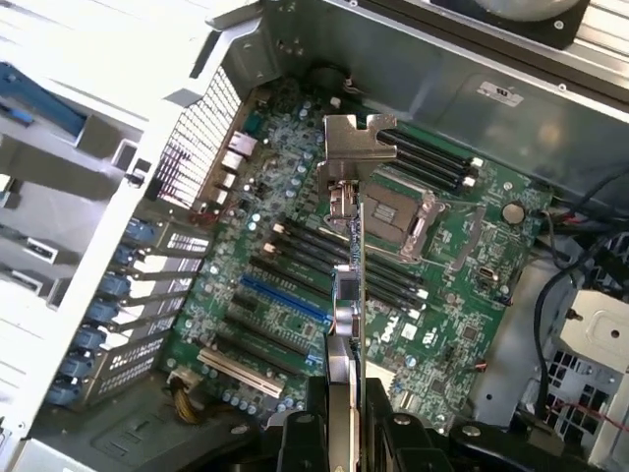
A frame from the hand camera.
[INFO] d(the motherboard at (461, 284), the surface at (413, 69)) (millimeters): 199
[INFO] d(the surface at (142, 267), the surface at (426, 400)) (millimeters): 276
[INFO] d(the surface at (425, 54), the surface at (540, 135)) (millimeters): 116
